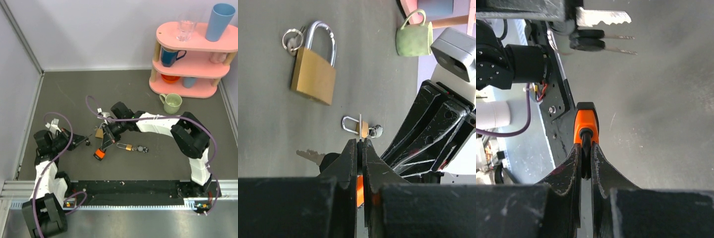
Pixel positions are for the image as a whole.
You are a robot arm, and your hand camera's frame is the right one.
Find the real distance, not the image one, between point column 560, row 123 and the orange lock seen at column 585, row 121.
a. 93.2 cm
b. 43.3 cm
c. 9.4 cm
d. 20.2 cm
d

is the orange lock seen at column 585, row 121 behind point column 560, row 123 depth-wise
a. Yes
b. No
b

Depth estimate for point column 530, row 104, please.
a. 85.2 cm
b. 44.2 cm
b

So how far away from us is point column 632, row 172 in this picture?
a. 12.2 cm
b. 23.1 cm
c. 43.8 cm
b

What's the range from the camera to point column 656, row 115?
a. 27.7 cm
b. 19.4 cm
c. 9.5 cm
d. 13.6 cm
b

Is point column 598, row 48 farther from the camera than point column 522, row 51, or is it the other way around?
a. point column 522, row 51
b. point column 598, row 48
a

